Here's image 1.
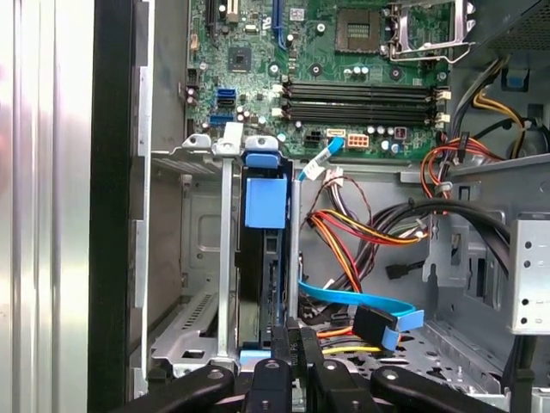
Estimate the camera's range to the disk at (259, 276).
18.7 centimetres.

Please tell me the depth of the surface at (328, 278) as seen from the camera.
33.8 centimetres.

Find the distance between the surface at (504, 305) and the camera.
23.7 centimetres.

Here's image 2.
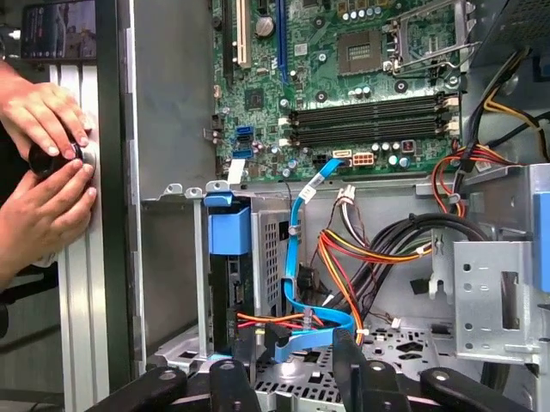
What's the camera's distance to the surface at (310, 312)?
20.5 centimetres.

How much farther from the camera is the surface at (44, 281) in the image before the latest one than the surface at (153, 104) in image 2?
5.2 centimetres.

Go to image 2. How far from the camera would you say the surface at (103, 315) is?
45.9 centimetres.

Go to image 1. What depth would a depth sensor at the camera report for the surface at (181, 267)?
33.0 centimetres.

